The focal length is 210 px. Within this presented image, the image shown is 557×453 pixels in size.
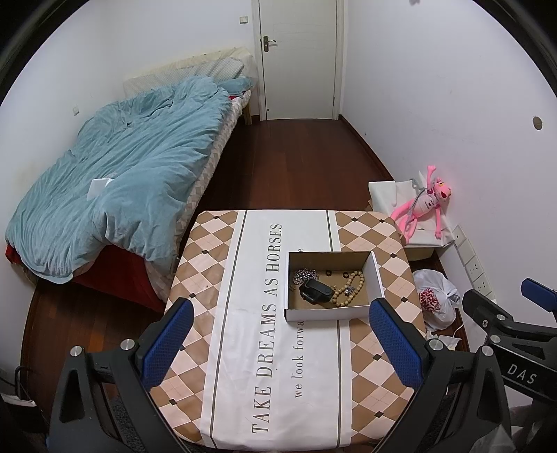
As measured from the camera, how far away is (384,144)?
135.5 centimetres

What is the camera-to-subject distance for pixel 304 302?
42.3cm

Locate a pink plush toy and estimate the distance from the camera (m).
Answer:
[423,204], 0.842 m

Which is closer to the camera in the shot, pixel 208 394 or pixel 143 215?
pixel 208 394

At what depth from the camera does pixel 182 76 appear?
5.288 feet

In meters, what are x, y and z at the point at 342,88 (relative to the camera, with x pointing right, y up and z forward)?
(0.716, 1.682, 1.928)

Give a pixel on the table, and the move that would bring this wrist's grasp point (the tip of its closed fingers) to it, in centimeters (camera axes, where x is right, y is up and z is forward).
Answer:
(244,348), offset (-6.7, -17.8, 23.3)

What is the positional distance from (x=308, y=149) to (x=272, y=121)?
2.752 ft

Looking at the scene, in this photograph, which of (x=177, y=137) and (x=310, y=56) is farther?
(x=310, y=56)

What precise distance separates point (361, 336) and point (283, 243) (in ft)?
0.933

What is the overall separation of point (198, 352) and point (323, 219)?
44.9 cm

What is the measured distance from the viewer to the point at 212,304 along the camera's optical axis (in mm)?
424

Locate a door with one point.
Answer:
(299, 59)

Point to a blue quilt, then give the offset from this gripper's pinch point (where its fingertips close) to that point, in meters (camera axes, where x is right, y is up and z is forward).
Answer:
(115, 167), offset (-0.708, 0.332, 0.554)

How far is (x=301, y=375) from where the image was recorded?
32.7 centimetres

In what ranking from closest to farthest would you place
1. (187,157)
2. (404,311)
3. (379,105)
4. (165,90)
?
(404,311) < (187,157) < (379,105) < (165,90)

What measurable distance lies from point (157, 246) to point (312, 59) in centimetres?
235.9

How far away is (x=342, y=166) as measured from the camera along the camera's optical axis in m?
1.579

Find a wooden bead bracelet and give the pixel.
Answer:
[349, 289]

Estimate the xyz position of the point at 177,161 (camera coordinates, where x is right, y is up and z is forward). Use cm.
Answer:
(-32.8, 24.2, 59.9)

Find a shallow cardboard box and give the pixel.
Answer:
(378, 277)

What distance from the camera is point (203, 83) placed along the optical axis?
127.4 cm

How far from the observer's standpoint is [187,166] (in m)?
0.627
